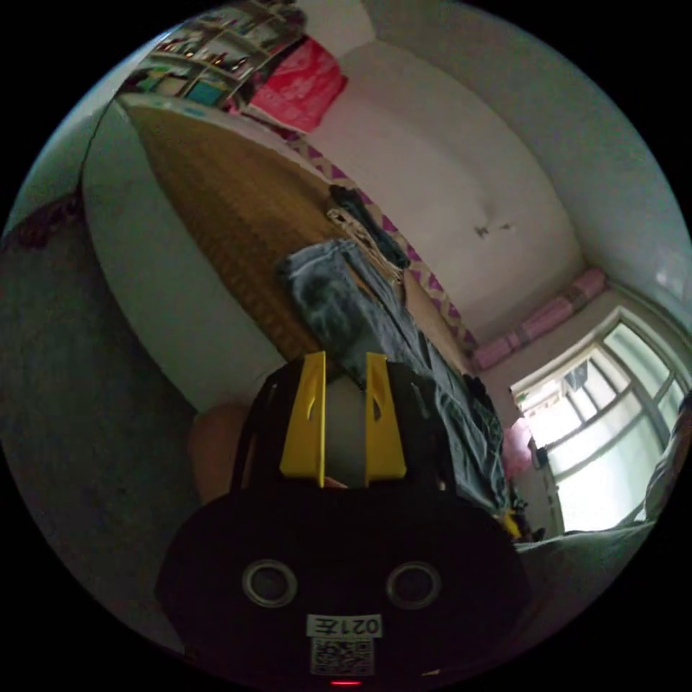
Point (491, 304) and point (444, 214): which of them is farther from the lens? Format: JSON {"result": "point (491, 304)"}
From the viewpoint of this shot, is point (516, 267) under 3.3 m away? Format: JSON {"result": true}
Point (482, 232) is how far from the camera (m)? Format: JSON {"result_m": 1.66}
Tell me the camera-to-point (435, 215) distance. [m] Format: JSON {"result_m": 1.71}
